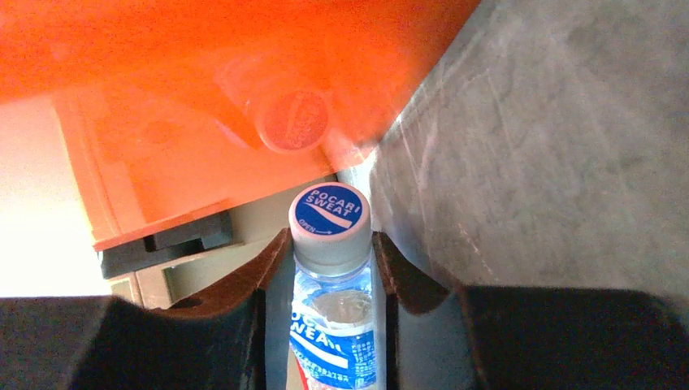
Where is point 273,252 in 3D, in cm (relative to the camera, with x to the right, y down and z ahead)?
(-2.5, 1.9, 11.2)

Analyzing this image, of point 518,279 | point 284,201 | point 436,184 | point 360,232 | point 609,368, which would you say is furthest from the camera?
point 284,201

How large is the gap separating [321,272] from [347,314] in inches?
0.81

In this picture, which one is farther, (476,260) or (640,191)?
(476,260)

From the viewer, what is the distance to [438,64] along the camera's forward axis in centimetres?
7.0

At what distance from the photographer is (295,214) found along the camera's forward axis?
0.408 feet

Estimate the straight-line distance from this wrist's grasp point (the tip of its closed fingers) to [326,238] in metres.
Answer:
0.032

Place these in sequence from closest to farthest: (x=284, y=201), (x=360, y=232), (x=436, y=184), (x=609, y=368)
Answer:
(x=609, y=368), (x=436, y=184), (x=360, y=232), (x=284, y=201)

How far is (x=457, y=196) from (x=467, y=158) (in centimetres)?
1.2

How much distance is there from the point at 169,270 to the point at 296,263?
0.215m

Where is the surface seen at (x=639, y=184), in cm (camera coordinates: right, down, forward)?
(2.9, -0.1, 3.5)

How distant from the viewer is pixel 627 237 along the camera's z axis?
0.038m

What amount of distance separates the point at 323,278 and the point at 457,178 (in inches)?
2.69

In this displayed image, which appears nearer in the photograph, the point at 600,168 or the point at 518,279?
the point at 600,168

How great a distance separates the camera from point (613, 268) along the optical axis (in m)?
0.041

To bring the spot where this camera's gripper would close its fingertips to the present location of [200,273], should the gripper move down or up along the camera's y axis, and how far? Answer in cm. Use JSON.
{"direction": "down", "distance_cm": 4.5}

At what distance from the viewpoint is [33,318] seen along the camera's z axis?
0.032 meters

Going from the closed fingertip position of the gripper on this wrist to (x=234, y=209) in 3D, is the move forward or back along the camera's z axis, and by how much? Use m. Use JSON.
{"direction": "forward", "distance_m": 0.137}

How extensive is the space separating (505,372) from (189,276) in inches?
11.34

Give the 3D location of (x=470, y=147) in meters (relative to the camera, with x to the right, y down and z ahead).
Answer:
(0.023, -0.009, 0.067)

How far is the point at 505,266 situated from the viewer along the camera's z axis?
6.6 centimetres

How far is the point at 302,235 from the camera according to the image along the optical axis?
119mm

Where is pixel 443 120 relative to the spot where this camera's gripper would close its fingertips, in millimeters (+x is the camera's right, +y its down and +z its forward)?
(25, -34, -75)

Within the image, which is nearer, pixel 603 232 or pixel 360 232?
pixel 603 232

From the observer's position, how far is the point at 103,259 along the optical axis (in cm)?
26.9

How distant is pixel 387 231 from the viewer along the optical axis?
167 millimetres
